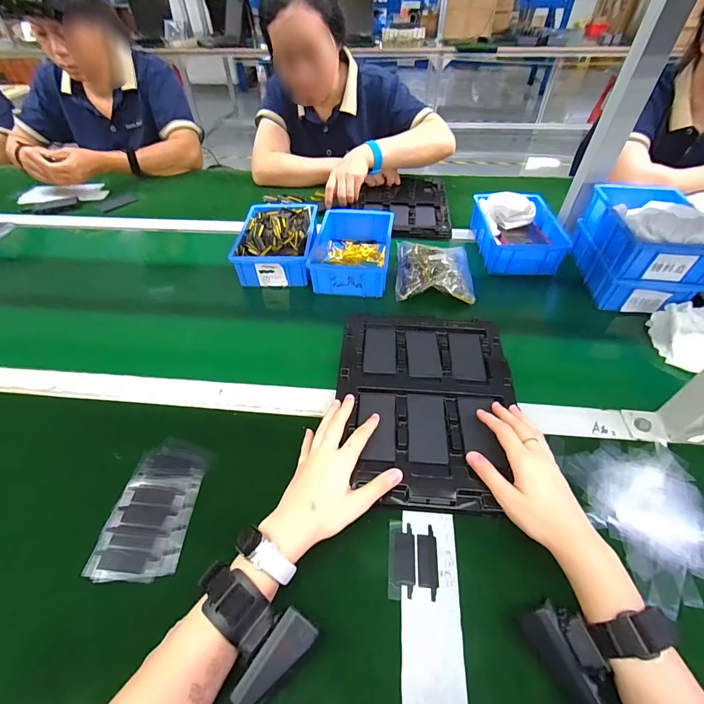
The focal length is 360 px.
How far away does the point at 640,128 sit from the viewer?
2.812 ft

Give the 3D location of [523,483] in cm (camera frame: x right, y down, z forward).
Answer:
(16.1, 12.4, 33.6)

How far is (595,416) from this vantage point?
44.8 cm

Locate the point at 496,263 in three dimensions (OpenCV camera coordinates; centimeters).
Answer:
(25.9, -15.9, 64.1)

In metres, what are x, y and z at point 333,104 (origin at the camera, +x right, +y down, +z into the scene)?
(-0.046, -0.626, 0.903)

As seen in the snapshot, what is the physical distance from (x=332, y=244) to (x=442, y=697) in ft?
2.25

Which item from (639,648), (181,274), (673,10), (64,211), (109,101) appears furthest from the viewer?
(181,274)

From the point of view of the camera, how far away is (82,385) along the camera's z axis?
19.76 inches

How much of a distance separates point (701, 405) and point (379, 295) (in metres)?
0.43

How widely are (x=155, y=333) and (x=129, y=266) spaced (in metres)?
0.31

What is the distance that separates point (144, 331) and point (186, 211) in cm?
41.2

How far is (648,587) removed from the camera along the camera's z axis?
328 millimetres

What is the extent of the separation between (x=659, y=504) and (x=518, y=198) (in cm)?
57.1

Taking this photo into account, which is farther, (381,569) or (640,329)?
(640,329)

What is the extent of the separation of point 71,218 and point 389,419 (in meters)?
0.90

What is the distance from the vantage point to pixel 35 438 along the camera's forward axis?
43.9cm

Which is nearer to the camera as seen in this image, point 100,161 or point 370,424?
point 370,424

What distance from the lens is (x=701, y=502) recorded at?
378 millimetres

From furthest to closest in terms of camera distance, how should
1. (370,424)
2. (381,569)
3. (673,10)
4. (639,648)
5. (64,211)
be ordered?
(64,211), (673,10), (370,424), (381,569), (639,648)

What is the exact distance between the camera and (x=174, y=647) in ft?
0.87

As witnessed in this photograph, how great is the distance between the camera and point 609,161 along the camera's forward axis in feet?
2.01

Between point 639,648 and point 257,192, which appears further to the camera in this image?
point 257,192

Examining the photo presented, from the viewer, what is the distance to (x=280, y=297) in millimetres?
666
